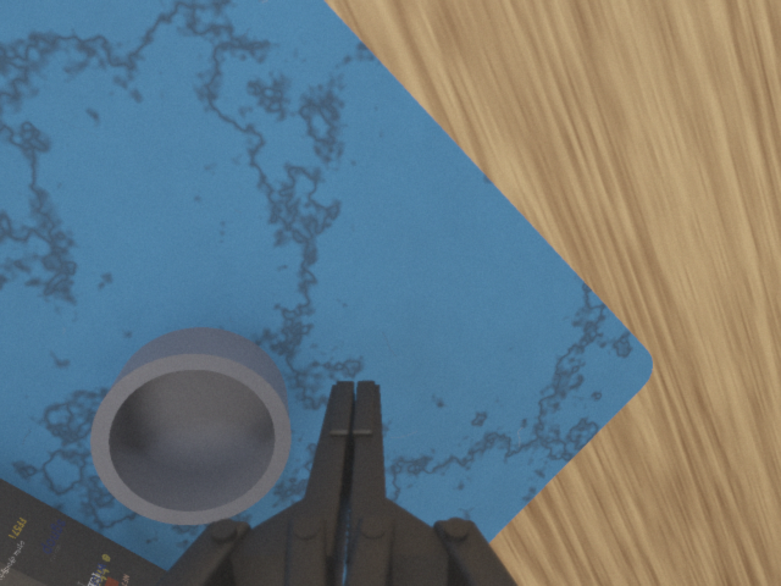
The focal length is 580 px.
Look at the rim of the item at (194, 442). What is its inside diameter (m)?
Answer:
0.048 meters
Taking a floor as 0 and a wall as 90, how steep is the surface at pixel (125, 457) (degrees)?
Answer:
90 degrees
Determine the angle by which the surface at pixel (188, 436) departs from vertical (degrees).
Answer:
90 degrees
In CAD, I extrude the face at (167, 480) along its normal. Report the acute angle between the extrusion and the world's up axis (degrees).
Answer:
89 degrees
